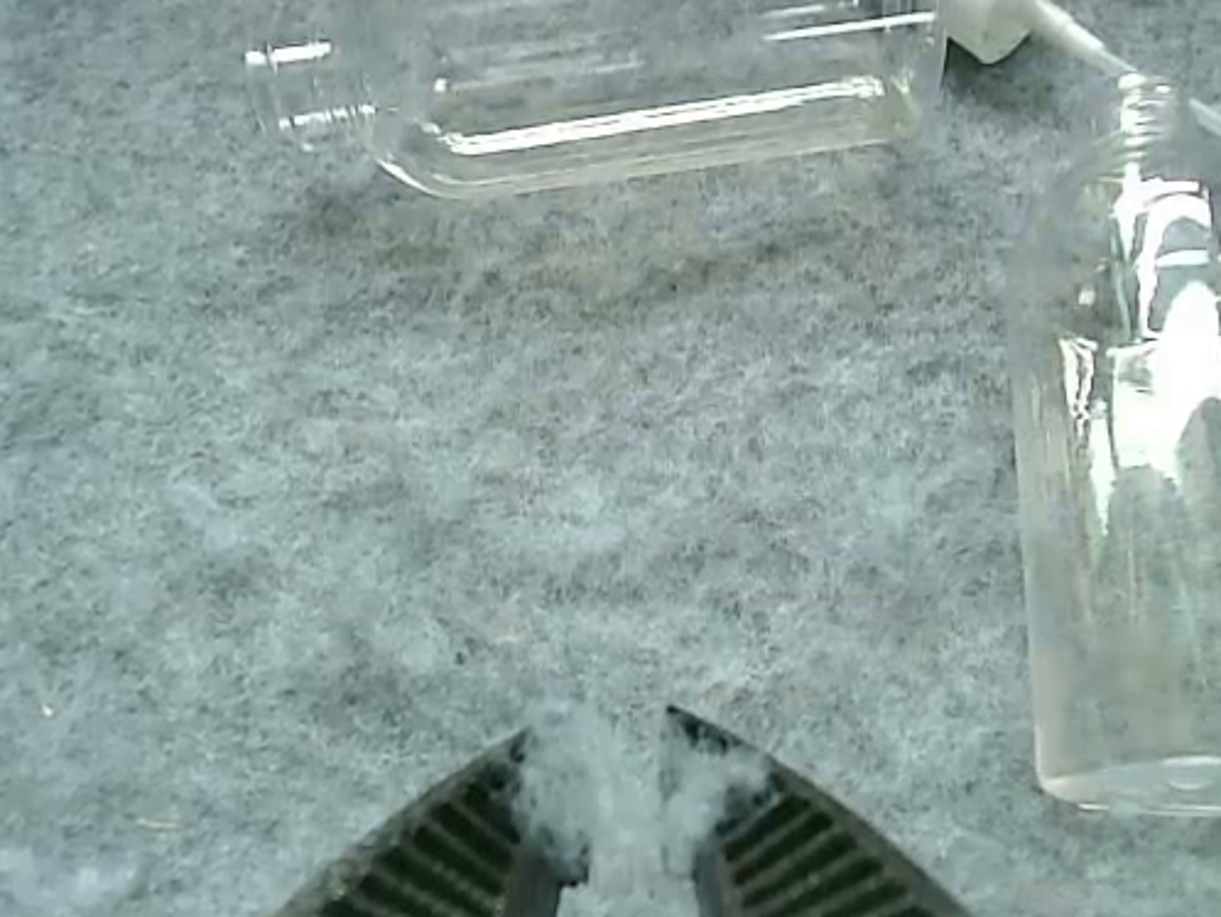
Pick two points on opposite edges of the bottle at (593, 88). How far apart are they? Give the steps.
Physical size ≈ 13.0 cm
Edges: (251, 88), (937, 88)
Size in the image = 937 − 251 = 686 px
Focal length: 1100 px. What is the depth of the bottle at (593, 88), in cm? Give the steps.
Distance = focal length × physical size / size in the image = 1100 × 13.0 / 686 = 20.8 cm
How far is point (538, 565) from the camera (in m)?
0.18
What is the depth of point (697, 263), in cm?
19.5
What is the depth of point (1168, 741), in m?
0.14
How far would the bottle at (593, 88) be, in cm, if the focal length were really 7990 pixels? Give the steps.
Distance = focal length × physical size / size in the image = 7990 × 13.0 / 686 = 151.4 cm
